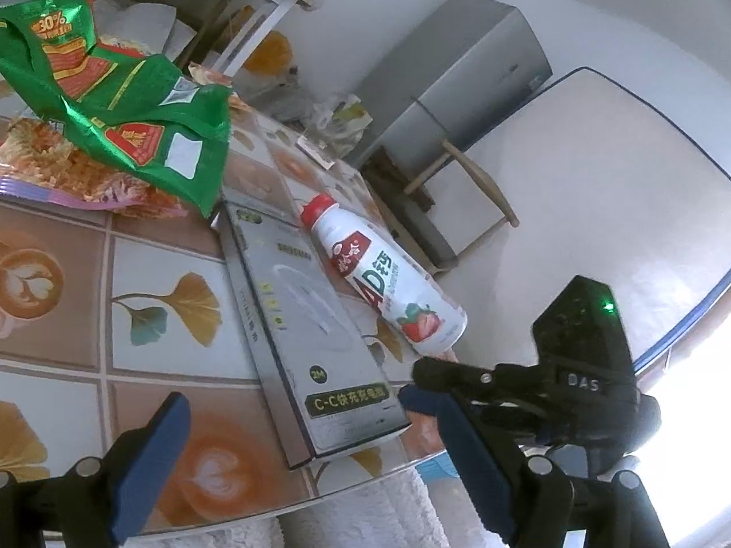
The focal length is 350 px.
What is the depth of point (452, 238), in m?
1.712
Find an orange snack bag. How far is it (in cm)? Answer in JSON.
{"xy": [73, 180], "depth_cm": 15.2}
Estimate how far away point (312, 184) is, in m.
0.483
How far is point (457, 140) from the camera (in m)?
1.883
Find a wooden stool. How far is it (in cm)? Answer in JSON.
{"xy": [486, 183], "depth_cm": 120.6}
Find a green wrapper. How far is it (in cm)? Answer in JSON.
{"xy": [102, 89], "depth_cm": 18.3}
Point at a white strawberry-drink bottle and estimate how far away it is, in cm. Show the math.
Pixel: (384, 278)
Edge pixels: (309, 201), (454, 345)
Apparent size = sqrt((454 - 309)**2 + (345 - 201)**2) = 204 px
Real size ~ 19.9 cm
Distance from the camera = focal length * real size / apparent size = 350 * 19.9 / 204 = 34.1 cm
